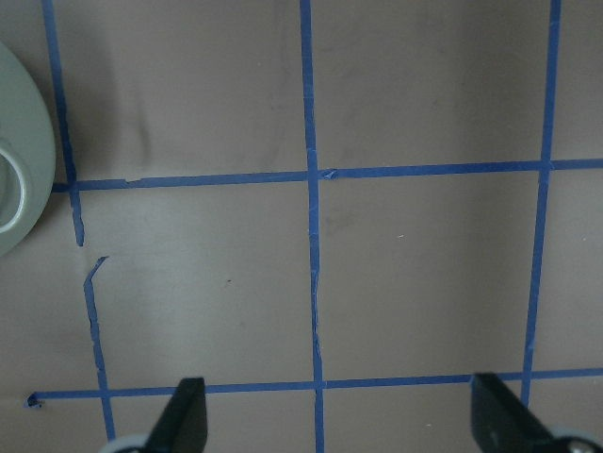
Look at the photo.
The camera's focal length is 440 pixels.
Can you tell how far point (30, 412) is from the camera?
About 50.5 cm
depth of point (455, 62)
About 42.1 cm
depth from camera for point (246, 293)
About 47.5 cm
How far back from the lens is point (81, 218)?
About 45.4 cm
how far away is point (157, 32) from the camera in this shot
About 41.3 cm
Let me know the depth of point (180, 154).
About 44.0 cm
Compute the depth of point (496, 68) in camera coordinates.
About 42.3 cm
